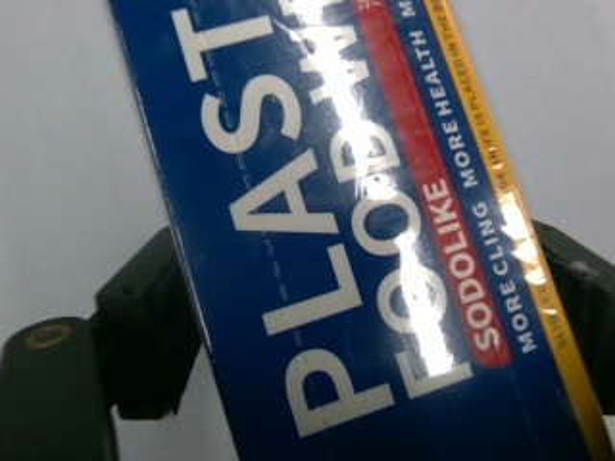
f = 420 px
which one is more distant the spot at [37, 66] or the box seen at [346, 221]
spot at [37, 66]
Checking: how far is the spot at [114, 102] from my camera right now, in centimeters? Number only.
11.6
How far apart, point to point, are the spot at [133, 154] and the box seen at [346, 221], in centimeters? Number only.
8.0
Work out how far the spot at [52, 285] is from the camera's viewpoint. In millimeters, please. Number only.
109
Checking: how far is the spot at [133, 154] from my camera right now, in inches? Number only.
4.5
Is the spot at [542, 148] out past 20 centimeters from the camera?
No.
